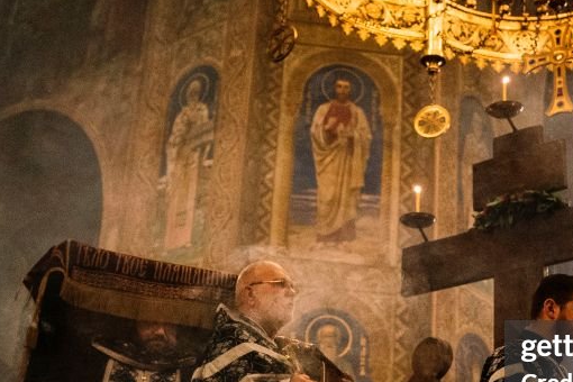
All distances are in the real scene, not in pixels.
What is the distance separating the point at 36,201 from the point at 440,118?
7.67 m

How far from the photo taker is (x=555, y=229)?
4510mm

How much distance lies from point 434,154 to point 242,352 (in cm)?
635

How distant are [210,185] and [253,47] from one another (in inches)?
61.7

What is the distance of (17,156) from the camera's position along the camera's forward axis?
37.8 ft

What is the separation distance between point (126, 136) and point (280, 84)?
203cm

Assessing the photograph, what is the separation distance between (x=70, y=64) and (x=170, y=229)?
311cm

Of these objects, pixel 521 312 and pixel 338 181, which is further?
pixel 338 181

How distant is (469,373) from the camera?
8900 mm

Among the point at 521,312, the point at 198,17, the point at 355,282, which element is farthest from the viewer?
the point at 198,17

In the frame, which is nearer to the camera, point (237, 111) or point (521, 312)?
point (521, 312)

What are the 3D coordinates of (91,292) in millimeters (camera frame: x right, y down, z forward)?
(-884, 468, 4126)

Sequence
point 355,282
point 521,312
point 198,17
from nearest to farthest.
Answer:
point 521,312 < point 355,282 < point 198,17

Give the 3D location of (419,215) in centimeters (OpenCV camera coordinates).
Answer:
(80, 14, 522)

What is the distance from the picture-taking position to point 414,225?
523 centimetres

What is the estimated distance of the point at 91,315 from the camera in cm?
413

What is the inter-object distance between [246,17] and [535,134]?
5.57 metres

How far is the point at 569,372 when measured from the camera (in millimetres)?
3350

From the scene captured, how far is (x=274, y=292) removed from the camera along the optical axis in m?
3.79

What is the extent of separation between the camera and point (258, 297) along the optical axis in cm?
379

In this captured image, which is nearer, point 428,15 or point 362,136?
point 428,15

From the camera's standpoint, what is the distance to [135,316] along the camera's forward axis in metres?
4.19

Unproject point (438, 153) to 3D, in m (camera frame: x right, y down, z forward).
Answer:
(1.67, -0.41, 9.51)
